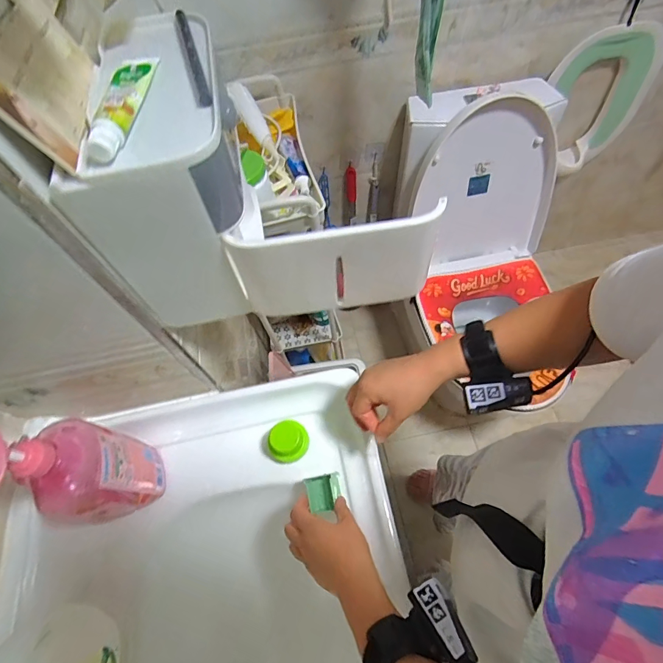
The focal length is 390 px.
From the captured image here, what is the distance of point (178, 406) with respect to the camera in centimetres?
59.5

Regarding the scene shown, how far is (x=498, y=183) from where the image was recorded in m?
0.973

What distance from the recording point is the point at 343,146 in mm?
1001

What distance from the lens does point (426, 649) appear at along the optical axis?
344 mm

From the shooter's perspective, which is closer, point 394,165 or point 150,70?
point 150,70

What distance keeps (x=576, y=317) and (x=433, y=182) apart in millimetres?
641

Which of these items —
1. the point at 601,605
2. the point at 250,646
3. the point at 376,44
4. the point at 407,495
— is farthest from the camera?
the point at 407,495

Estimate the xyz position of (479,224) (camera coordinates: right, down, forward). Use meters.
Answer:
(0.403, -0.290, 1.054)

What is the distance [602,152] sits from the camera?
115.1cm

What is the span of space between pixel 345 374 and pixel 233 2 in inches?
30.28

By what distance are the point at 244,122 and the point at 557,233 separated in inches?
52.65

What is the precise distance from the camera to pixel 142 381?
51.1cm

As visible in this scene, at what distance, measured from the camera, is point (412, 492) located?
1.225m

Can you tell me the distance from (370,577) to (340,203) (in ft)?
3.261

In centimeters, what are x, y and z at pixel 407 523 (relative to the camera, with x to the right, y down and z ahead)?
(23.6, 59.1, 119.8)

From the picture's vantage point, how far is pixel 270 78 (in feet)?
2.582

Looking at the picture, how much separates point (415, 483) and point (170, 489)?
0.859 meters

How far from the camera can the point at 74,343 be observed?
16.66 inches

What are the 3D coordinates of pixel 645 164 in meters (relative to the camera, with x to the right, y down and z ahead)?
(1.032, -0.551, 1.279)

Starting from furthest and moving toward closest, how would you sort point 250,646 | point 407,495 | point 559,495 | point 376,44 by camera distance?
1. point 407,495
2. point 376,44
3. point 250,646
4. point 559,495

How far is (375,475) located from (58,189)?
0.479 metres

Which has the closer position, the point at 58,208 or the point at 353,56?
the point at 58,208

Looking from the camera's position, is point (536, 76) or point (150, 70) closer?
point (150, 70)
